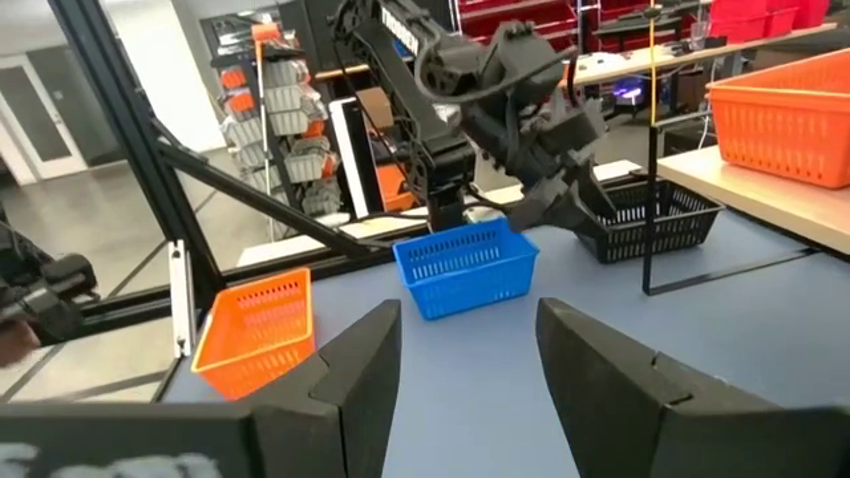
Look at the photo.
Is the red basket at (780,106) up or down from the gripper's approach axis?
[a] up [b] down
a
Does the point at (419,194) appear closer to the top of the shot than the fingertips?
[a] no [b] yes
b
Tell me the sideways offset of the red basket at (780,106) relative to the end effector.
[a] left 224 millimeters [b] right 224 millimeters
b
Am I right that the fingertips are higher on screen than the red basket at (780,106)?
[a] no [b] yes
a
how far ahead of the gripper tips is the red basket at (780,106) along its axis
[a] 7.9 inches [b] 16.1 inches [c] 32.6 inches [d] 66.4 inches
a
